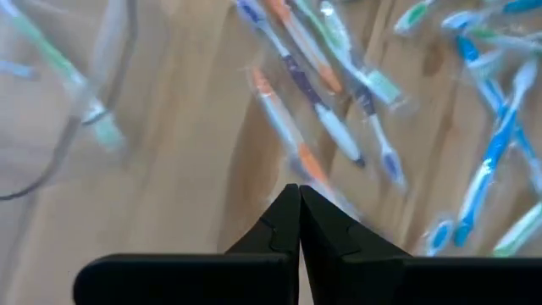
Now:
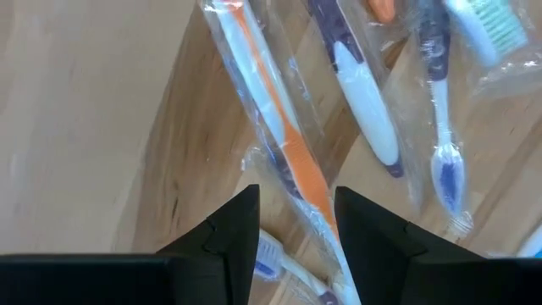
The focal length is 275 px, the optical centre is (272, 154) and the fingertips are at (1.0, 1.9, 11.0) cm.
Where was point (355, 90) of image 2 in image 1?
[329, 124]
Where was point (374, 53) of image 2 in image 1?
[336, 106]
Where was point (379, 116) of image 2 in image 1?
[344, 135]
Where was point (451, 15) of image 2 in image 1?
[368, 87]
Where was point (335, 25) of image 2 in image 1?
[314, 96]
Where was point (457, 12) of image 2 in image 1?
[368, 85]
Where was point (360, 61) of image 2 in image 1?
[328, 109]
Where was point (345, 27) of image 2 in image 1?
[318, 96]
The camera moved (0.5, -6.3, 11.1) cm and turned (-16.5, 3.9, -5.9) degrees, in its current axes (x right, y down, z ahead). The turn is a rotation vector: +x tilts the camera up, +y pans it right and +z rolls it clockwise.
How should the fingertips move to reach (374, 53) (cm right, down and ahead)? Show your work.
In image 1: (336, 106)
Lens distortion: small
With the camera's turn undone = (336, 106) rotated by (16.5, -3.9, 5.9) degrees = (331, 26)
Shift in x = 331 - 374 = -43 px
Pixels from centre = 331 - 272 = 59 px
Depth = (focal length * move right - pixels from centre * move ahead) / shift = (275 * 0.5 - 59 * 11.1) / (-43) = (137.5 - 654.9) / (-43) = -517.4 / (-43) = 12.0 cm
Right of the camera = (x - centre x) * depth / focal length = (374 - 272) * 12.0 / 275 = 4.5 cm
Down from the camera = (y - centre y) * depth / focal length = (53 - 154) * 12.0 / 275 = -4.4 cm
From the fingertips = (right, down, depth) - fingertips = (4.5, -4.4, 12.0) - (1.0, 1.9, 11.0) = (3.5, -6.3, 1.0) cm
Is that point where the fingertips would close? no
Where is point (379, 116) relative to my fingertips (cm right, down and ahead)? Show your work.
In image 1: (344, 135)
Lens distortion: small
With the camera's turn undone = (344, 135) rotated by (16.5, -3.9, 5.9) degrees = (334, 60)
Shift in y = 60 - 116 = -56 px
Pixels from centre = 60 - 154 = -94 px
Depth = (focal length * move down - pixels from centre * move ahead) / shift = (275 * (-6.3) - (-94) * 11.1) / (-56) = (-1732.5 - (-1043.4)) / (-56) = -689.1 / (-56) = 12.3 cm
Right of the camera = (x - centre x) * depth / focal length = (379 - 272) * 12.3 / 275 = 4.8 cm
Down from the camera = (y - centre y) * depth / focal length = (116 - 154) * 12.3 / 275 = -1.7 cm
From the fingertips = (right, down, depth) - fingertips = (4.8, -1.7, 12.3) - (1.0, 1.9, 11.0) = (3.8, -3.6, 1.3) cm
Is that point where the fingertips would close? no
